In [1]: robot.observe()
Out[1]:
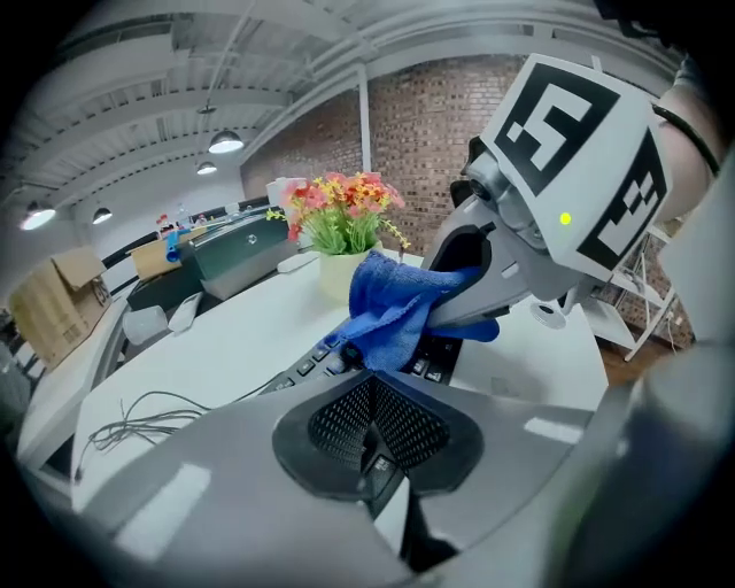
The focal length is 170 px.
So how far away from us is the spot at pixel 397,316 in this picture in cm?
Somewhere near 12.8 cm.
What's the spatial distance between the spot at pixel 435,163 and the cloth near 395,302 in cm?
About 200.7 cm, straight-line.
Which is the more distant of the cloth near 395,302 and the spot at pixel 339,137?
That's the spot at pixel 339,137.
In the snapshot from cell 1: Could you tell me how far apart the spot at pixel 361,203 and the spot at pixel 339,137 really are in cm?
Somewhere around 267.4 cm.
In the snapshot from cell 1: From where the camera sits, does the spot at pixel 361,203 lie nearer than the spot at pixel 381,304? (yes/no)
No.
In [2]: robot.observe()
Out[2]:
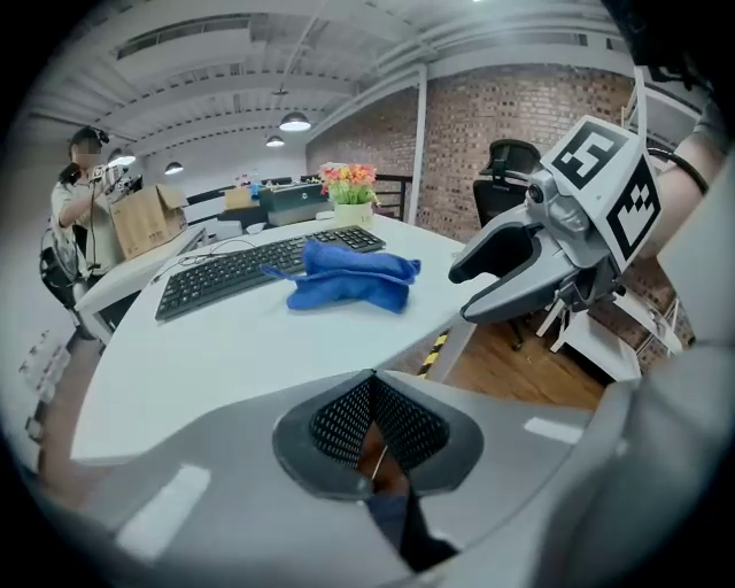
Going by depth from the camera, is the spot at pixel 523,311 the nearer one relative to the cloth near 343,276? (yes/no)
Yes.
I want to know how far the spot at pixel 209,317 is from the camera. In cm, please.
Around 18.5 cm.
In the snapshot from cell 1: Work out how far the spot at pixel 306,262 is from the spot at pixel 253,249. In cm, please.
roughly 12.5 cm
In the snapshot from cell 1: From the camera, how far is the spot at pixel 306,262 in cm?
About 40.7 cm.
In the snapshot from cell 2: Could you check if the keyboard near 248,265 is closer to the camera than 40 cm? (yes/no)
Yes.
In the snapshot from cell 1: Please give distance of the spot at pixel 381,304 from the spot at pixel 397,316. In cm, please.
Estimated: 1.9 cm.
